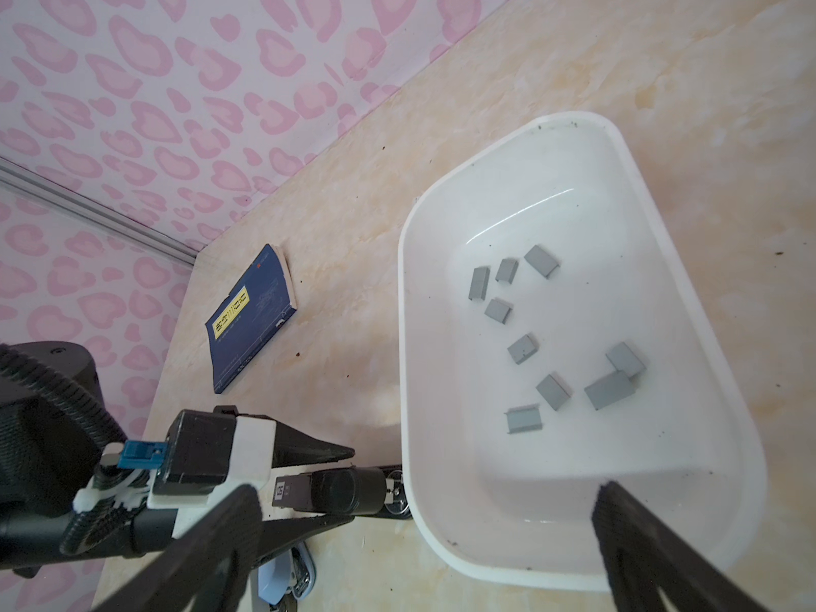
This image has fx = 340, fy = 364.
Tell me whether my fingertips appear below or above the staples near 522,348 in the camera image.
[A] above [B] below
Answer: B
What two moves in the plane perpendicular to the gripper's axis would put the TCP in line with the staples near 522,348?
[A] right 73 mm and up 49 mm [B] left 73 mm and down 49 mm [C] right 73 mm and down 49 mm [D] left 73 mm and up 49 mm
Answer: C
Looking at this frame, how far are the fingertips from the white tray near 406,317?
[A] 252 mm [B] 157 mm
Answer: B
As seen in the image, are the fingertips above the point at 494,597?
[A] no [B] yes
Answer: B
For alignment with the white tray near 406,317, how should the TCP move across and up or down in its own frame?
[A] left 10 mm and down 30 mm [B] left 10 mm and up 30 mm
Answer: A
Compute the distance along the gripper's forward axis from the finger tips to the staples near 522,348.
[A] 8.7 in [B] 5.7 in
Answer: B
